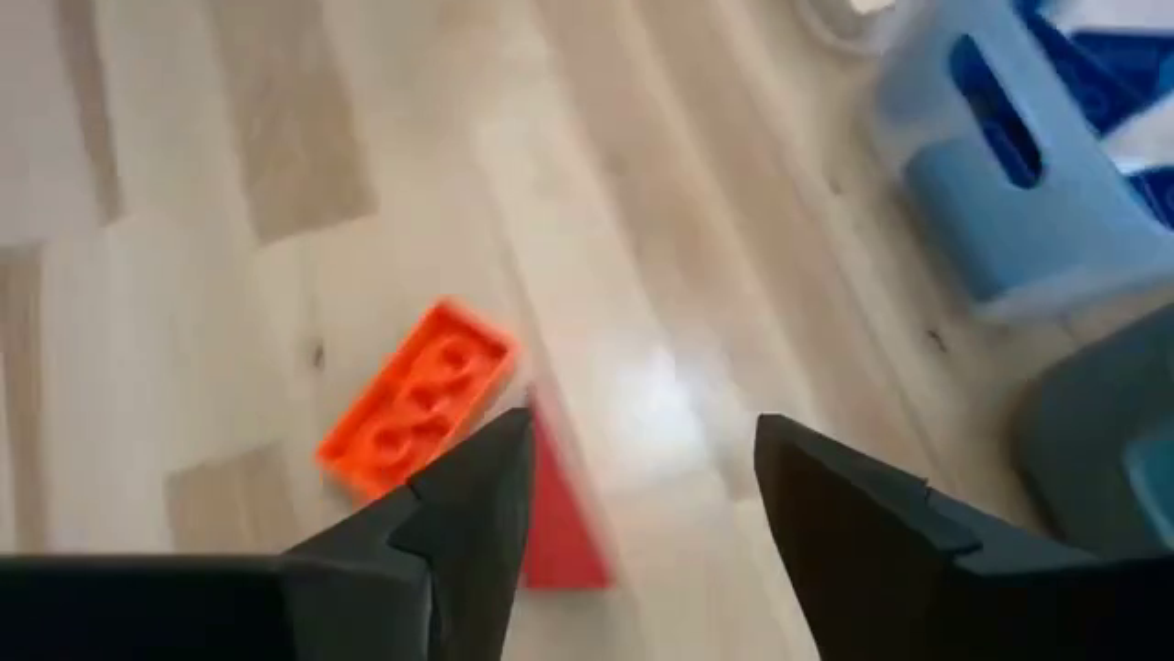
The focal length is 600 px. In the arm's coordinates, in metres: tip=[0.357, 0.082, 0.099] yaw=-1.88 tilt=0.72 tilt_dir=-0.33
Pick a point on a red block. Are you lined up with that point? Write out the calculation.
Red block: pixel (558, 533)
Spot straight below the gripper: (620, 492)
Error right in the image: about -0.019 m
Error up in the image: about -0.015 m
Image right, in the arm's axes = (cos(yaw), sin(yaw)) = (cos(-1.88), sin(-1.88)) = (-0.304, -0.953)
Image up, in the arm's axes = (-sin(yaw), cos(yaw)) = (0.953, -0.304)
Move = error right * image right + error up * image up = -0.019 * (-0.304, -0.953) + (-0.015) * (0.953, -0.304) = (-0.009, 0.023) m
Target = tip + move = (0.357, 0.082) + (-0.009, 0.023) = (0.348, 0.105) m
Distance to move = sqrt((-0.009)^2 + 0.023^2) = 0.025 m
Lined up (within 0.02 m)? 0.025 >= 0.02, so no
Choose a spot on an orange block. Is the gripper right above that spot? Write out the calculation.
Orange block: pixel (413, 399)
Spot straight below the gripper: (620, 492)
Error right in the image: about -0.067 m
Error up in the image: about 0.027 m
Image right, in the arm's axes = (cos(yaw), sin(yaw)) = (cos(-1.88), sin(-1.88)) = (-0.304, -0.953)
Image up, in the arm's axes = (-sin(yaw), cos(yaw)) = (0.953, -0.304)
Move = error right * image right + error up * image up = -0.067 * (-0.304, -0.953) + 0.027 * (0.953, -0.304) = (0.046, 0.056) m
Target = tip + move = (0.357, 0.082) + (0.046, 0.056) = (0.403, 0.138) m
Distance to move = sqrt(0.046^2 + 0.056^2) = 0.072 m
Lined up (within 0.02 m)? 0.072 >= 0.02, so no
